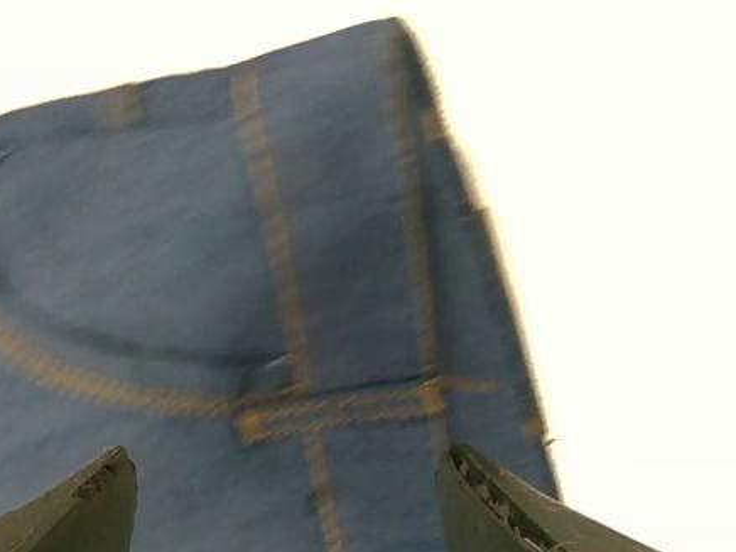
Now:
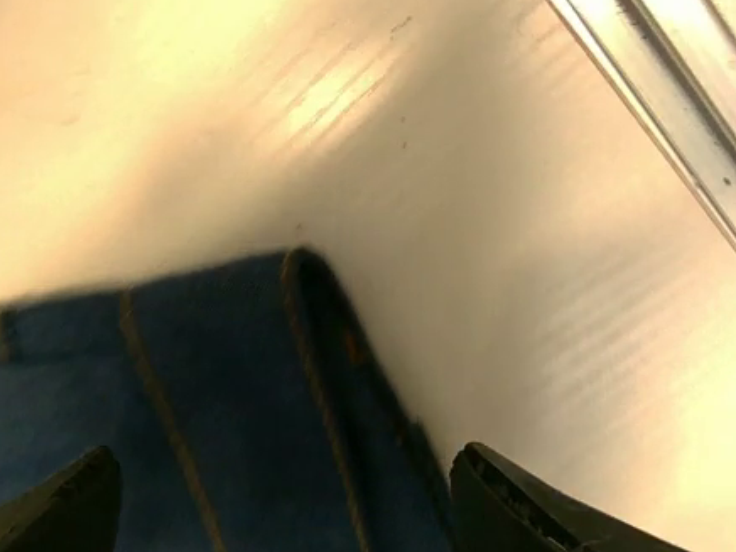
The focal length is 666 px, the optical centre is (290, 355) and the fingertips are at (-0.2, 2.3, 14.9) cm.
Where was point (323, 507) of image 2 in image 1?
[395, 280]
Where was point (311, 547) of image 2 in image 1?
[378, 325]
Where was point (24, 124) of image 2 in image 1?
out of view
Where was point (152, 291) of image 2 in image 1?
[264, 61]
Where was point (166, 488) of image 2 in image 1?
[250, 266]
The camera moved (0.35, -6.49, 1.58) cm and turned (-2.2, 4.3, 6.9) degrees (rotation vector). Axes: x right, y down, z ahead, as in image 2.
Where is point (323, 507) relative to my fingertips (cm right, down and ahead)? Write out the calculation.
Same point in image 1: (395, 280)
Lens distortion: small
Corrected for the turn = (395, 280) rotated by (2.2, -4.3, -6.9) degrees = (334, 246)
Shift in y = 246 - 507 = -261 px
Pixels from centre = 246 - 355 = -109 px
Depth = (focal length × move down - pixels from centre × move ahead) / shift = (666 × (-6.49) - (-109) × 1.58) / (-261) = (-4322.34 - (-172.22)) / (-261) = -4150.12 / (-261) = 15.9 cm
Right of the camera = (x - centre x) × depth / focal length = (323 - 290) × 15.9 / 666 = 0.8 cm
Down from the camera = (y - centre y) × depth / focal length = (507 - 355) × 15.9 / 666 = 3.6 cm
From the fingertips = (right, down, depth) - fingertips = (0.8, 3.6, 15.9) - (-0.2, 2.3, 14.9) = (1.0, 1.3, 1.0) cm
Would the fingertips close on that exact spot? maybe
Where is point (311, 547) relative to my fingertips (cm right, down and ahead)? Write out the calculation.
Same point in image 1: (378, 325)
Lens distortion: small
Corrected for the turn = (378, 325) rotated by (2.2, -4.3, -6.9) degrees = (322, 292)
Shift in y = 292 - 547 = -255 px
Pixels from centre = 292 - 355 = -63 px
Depth = (focal length × move down - pixels from centre × move ahead) / shift = (666 × (-6.49) - (-63) × 1.58) / (-255) = (-4322.34 - (-99.54)) / (-255) = -4222.8 / (-255) = 16.6 cm
Right of the camera = (x - centre x) × depth / focal length = (311 - 290) × 16.6 / 666 = 0.5 cm
Down from the camera = (y - centre y) × depth / focal length = (547 - 355) × 16.6 / 666 = 4.8 cm
From the fingertips = (right, down, depth) - fingertips = (0.5, 4.8, 16.6) - (-0.2, 2.3, 14.9) = (0.7, 2.5, 1.7) cm
Would the fingertips close on that exact spot? no
